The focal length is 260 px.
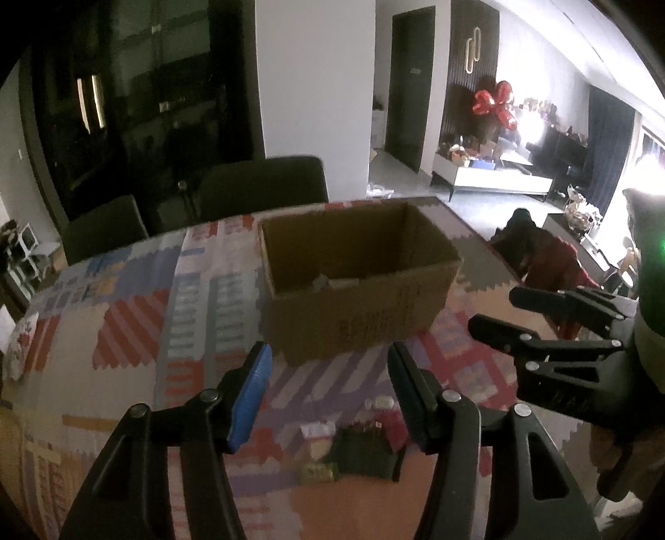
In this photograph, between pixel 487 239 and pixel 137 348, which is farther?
pixel 487 239

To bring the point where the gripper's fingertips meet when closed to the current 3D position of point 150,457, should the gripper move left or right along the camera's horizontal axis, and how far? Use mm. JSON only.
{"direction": "left", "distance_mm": 54}

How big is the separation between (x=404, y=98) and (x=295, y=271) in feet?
10.914

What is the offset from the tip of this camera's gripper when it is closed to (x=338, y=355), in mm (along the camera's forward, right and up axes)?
(234, 14, -73)

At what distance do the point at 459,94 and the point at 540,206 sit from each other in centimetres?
180.9

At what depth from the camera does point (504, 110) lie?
5.414 ft

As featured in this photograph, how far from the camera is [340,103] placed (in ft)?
3.651

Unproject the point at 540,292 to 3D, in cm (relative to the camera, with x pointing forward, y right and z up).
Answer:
(14.9, 16.4, -0.8)

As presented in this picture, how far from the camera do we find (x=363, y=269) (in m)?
0.451

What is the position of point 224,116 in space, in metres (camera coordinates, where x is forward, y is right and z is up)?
(1.071, -0.561, 0.889)

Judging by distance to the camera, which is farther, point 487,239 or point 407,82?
point 407,82

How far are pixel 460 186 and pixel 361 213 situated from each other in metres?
2.274

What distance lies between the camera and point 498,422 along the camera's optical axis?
0.212ft

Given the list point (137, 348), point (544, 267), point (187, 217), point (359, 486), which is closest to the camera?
point (359, 486)

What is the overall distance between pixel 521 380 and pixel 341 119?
1436mm

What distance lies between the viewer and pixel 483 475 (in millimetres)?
220

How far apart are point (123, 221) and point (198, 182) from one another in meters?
0.835

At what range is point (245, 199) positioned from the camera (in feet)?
2.219

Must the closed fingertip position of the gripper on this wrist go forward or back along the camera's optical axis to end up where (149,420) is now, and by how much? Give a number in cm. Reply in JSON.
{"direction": "back", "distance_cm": 6.8}

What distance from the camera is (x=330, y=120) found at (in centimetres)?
117.2

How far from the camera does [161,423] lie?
65 mm

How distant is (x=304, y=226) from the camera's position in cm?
35.9

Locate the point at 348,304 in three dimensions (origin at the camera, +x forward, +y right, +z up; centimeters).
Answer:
(27.5, 2.0, -2.4)

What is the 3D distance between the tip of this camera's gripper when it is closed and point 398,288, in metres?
0.168

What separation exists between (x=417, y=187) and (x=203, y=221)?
2.340m

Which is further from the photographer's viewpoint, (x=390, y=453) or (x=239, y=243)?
(x=239, y=243)

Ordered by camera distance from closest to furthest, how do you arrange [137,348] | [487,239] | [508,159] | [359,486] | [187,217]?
[359,486], [137,348], [187,217], [487,239], [508,159]
